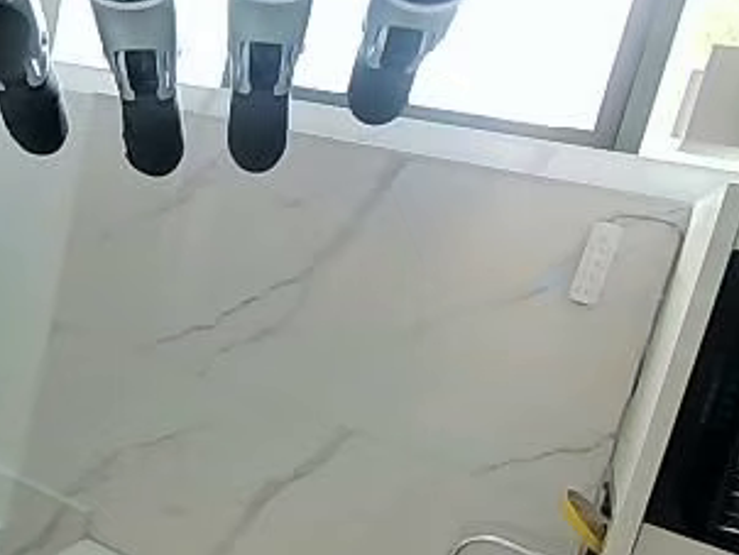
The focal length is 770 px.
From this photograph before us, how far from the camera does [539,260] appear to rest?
86.18 inches

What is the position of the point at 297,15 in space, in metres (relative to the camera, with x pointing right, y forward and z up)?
(-0.012, 0.131, 0.045)

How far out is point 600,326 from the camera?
2176mm

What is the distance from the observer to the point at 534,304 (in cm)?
220.2

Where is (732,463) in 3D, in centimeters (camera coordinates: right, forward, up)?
(64.8, 159.5, -34.1)

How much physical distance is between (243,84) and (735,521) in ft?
5.514

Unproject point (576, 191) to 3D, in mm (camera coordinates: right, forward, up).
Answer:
(521, 2159, 224)

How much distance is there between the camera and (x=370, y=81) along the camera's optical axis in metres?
0.171

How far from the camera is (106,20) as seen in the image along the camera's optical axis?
124 mm

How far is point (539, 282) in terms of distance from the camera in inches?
86.37

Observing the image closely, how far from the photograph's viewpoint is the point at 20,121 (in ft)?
0.583

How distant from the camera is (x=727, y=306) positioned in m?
1.580

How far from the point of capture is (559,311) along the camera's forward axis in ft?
7.193
